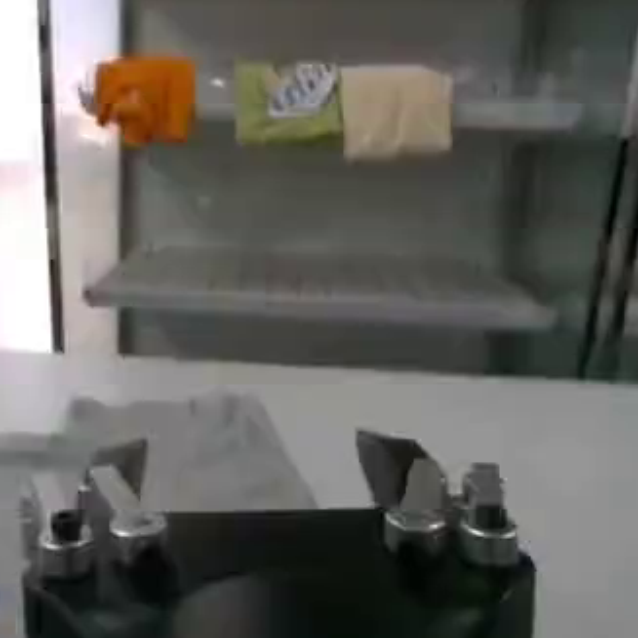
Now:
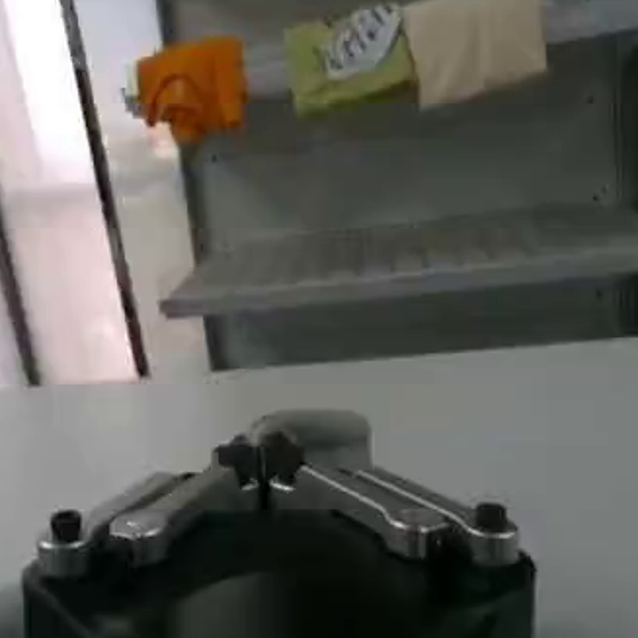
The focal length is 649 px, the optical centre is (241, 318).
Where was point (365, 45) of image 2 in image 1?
[305, 94]
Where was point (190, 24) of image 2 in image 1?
[148, 33]
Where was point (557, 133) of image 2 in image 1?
[453, 198]
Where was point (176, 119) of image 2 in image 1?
[127, 125]
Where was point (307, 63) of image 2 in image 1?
[252, 99]
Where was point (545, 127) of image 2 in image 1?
[444, 191]
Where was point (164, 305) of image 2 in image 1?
[88, 293]
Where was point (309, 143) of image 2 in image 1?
[240, 165]
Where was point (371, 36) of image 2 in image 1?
[311, 86]
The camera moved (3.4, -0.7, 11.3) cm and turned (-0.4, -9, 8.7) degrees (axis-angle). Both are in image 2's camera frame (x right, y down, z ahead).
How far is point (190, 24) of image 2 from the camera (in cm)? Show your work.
Same point in image 1: (148, 33)
Lens distortion: small
Without the rotation = (148, 33) rotated by (0.4, 9, -8.7) degrees = (208, 41)
Disparity in x = 208 − 190 = 18 px
Pixels from centre = 208 − 241 = -33 px
Depth = (focal length × move right − pixels from centre × move ahead) / disparity = (649 × 3.4 − (-33) × 11.3) / 18 = (2206.6 − (-372.9)) / 18 = 2579.5 / 18 = 143.3 cm
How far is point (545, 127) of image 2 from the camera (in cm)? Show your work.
Same point in image 1: (444, 191)
Lens distortion: small
Without the rotation = (444, 191) rotated by (0.4, 9, -8.7) degrees = (539, 139)
Disparity in y = 139 − 127 = 12 px
Pixels from centre = 139 − 318 = -179 px
Depth = (focal length × move down − pixels from centre × move ahead) / disparity = (649 × (-0.7) − (-179) × 11.3) / 12 = (-454.3 − (-2022.7)) / 12 = 1568.4 / 12 = 130.7 cm
